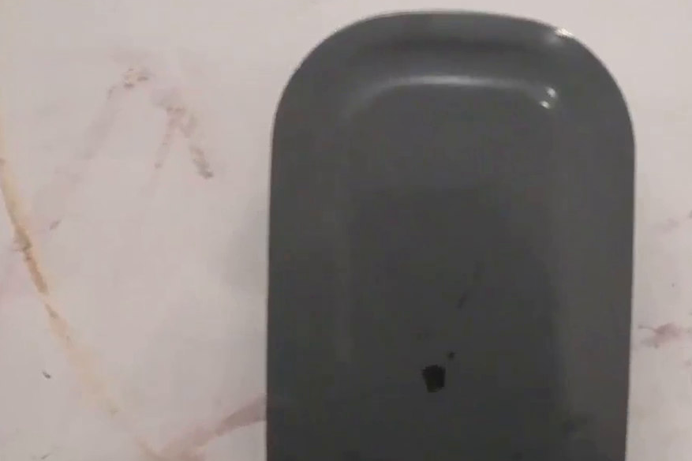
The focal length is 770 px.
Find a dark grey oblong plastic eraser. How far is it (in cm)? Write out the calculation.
Pixel: (451, 154)
Opposite edges: (267, 382), (628, 388)
Apparent span = sqrt((628 - 267)^2 + (388 - 382)^2) = 361 px
True span: about 5.8 cm
Distance from the camera = focal length * true span / apparent span = 770 * 5.8 / 361 = 12.4 cm
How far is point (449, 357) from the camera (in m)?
0.118
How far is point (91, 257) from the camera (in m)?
0.139
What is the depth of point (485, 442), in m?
0.120
